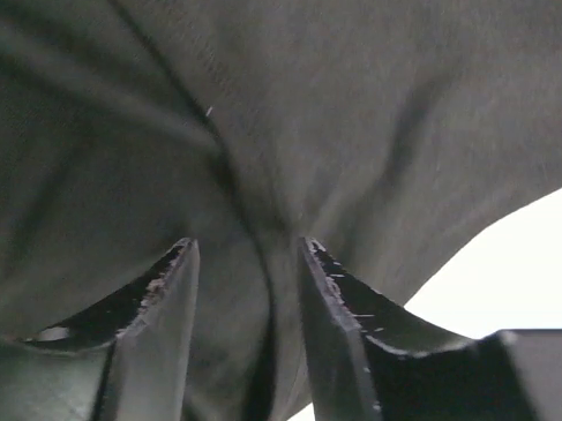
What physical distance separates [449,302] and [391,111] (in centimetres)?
9.9

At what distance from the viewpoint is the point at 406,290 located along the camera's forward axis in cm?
19.3

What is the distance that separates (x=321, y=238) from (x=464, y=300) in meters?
0.091

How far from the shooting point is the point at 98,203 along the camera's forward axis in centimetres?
13.2

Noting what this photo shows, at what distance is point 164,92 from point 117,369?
9.0 cm

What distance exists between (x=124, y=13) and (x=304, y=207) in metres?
0.084

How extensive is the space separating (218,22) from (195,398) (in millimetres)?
129

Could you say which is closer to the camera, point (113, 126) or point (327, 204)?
point (113, 126)

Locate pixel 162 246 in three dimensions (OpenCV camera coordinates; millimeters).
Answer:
(-39, 12, 144)

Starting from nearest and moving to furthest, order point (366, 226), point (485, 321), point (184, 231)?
point (184, 231) → point (366, 226) → point (485, 321)

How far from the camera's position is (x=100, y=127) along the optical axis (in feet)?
0.415

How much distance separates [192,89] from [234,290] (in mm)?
71

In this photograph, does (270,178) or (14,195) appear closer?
(14,195)

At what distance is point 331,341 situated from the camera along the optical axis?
0.300 feet

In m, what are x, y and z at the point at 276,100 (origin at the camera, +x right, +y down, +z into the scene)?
(-0.002, -0.036, 0.146)

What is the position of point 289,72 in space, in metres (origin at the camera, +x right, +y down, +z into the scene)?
(0.002, -0.045, 0.145)

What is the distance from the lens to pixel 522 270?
226 millimetres

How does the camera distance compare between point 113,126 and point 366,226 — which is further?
point 366,226

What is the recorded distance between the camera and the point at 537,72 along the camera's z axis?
169 mm

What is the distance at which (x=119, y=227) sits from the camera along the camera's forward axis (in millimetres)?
137

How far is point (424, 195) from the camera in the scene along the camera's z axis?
18.0 cm

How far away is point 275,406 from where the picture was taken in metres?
0.181

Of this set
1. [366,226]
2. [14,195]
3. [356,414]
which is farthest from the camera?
[366,226]
